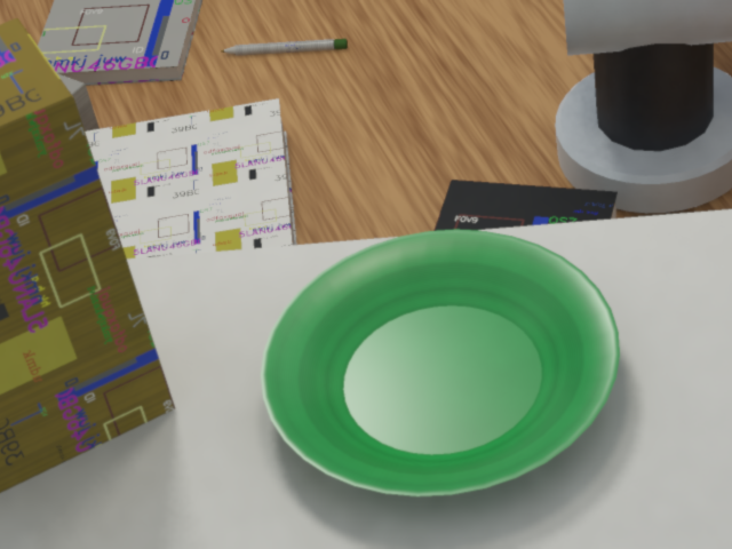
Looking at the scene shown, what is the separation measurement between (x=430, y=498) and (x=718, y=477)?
4.39 inches

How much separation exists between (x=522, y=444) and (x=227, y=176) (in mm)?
614

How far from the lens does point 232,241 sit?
1.205 m

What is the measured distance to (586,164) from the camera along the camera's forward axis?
3.978ft

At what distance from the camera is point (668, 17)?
1114 mm

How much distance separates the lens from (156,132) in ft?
4.281

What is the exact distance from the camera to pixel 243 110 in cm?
130.9

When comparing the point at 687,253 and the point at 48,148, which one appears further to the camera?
the point at 687,253

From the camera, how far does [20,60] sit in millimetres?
637

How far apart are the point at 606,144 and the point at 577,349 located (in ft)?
1.743

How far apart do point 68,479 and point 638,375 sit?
0.781 feet

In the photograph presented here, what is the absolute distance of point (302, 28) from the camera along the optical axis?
143.1cm

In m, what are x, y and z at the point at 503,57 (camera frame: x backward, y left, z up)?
(-1.365, -0.108, 0.170)

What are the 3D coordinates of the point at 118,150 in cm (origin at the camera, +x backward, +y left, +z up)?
(-129.5, 18.4, 9.2)

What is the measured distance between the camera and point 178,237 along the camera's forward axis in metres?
1.216

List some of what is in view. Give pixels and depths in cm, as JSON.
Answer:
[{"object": "box", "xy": [6, 269], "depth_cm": 64.8}, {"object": "plate", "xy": [440, 363], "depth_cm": 72.6}, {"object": "pen", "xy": [287, 47], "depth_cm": 140.3}]
